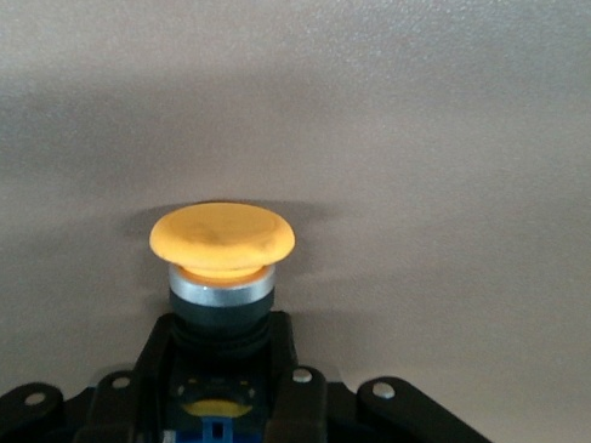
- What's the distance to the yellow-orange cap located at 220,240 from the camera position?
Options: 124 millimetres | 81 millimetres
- 124 millimetres
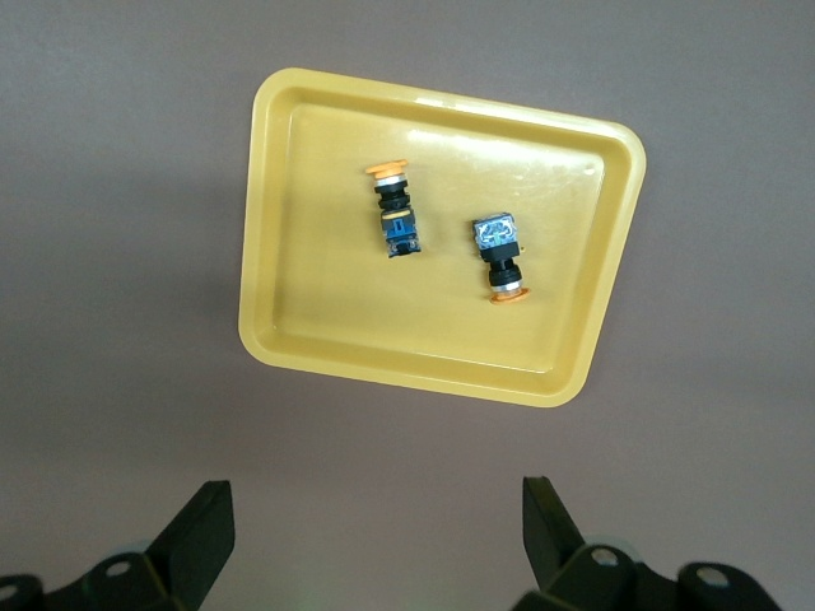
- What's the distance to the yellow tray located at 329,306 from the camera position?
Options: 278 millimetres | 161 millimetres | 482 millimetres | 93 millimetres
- 482 millimetres
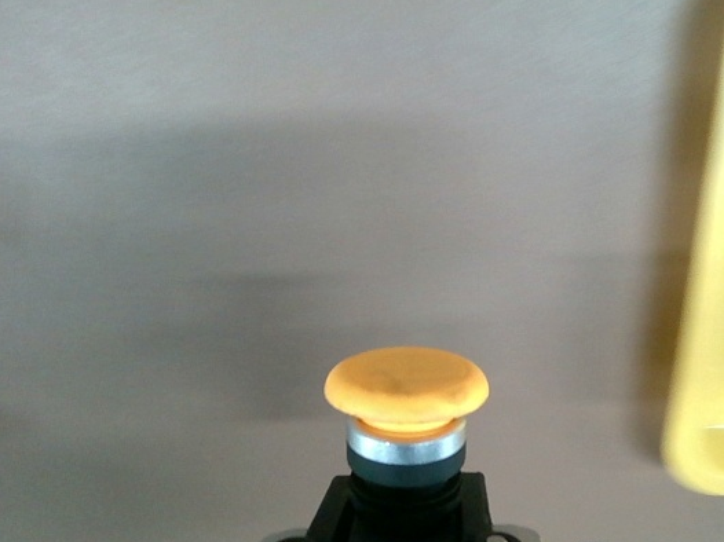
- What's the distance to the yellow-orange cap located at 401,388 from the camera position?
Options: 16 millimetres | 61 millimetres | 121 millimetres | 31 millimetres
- 121 millimetres
